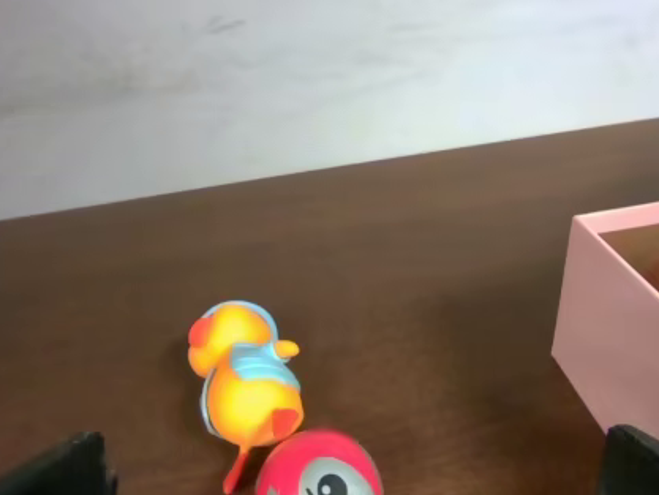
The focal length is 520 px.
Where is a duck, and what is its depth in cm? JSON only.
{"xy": [242, 383], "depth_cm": 27.3}
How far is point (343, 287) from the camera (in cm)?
41.7
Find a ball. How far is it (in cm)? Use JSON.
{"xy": [316, 494], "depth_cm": 21.3}
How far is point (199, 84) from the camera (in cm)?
55.7
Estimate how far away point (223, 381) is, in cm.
27.8
